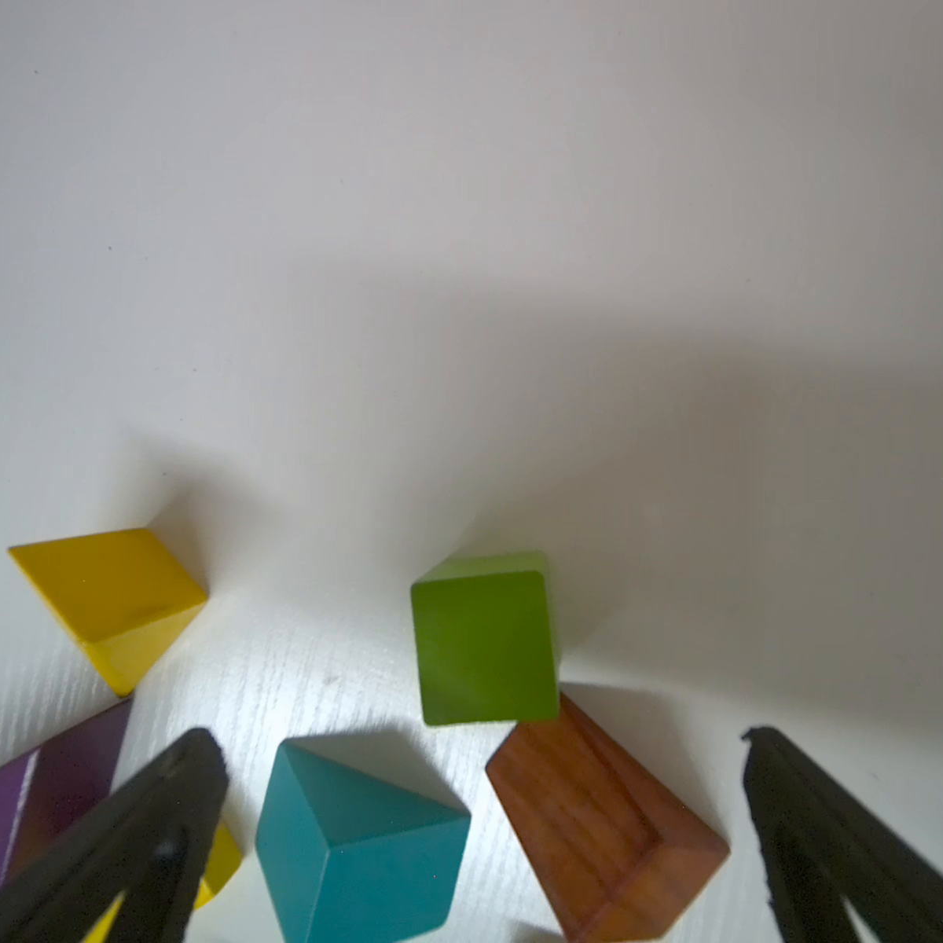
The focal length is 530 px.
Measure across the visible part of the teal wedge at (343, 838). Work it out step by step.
Physical span ≈ 5.9 cm
Endpoints: (256, 838), (467, 838)
Span in the image = 467 - 256 = 211 px
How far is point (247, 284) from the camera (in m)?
0.157
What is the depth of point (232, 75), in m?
0.161
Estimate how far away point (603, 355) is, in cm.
14.4
